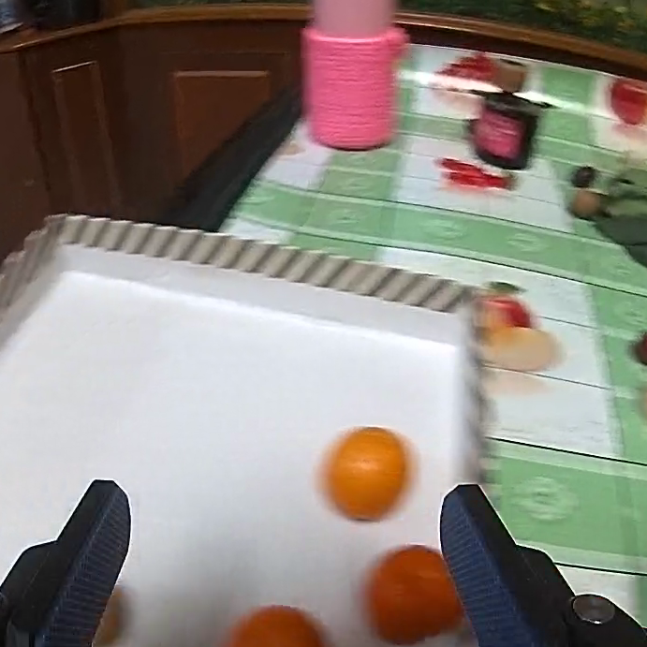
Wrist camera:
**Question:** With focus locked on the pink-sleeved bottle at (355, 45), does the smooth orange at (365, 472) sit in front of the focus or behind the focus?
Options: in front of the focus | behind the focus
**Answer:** in front of the focus

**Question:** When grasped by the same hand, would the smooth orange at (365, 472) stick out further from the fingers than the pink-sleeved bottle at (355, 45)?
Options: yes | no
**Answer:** no

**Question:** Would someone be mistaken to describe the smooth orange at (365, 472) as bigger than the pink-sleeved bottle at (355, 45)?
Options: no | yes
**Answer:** yes

